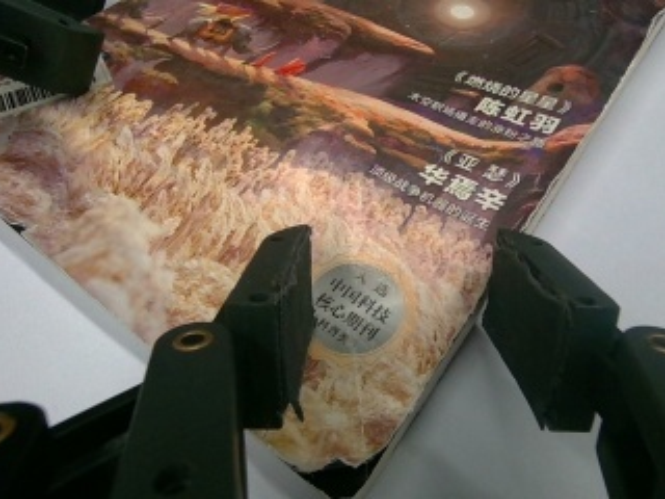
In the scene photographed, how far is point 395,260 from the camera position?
11.0cm

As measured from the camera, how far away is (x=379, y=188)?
124mm

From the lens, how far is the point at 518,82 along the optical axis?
5.53 inches

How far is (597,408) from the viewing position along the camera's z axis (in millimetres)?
67

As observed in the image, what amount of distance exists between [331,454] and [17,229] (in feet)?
0.352

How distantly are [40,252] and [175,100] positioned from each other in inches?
2.44

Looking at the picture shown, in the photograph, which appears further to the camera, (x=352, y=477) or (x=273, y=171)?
(x=273, y=171)

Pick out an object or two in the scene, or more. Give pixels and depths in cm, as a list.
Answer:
- round silver seal (358, 306): 10.5 cm

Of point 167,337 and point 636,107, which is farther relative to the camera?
point 636,107

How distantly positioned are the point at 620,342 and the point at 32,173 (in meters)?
0.158

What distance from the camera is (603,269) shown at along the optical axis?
11.5cm

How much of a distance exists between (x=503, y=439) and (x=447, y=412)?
1.3cm

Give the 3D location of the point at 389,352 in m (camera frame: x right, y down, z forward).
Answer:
(0.013, 0.022, 0.098)

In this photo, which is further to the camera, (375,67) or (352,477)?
(375,67)

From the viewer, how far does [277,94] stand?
0.150 metres

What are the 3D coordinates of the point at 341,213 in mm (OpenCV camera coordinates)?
(3, -10, 121)

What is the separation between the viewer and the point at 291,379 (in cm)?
7.5

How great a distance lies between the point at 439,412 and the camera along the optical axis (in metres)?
0.100
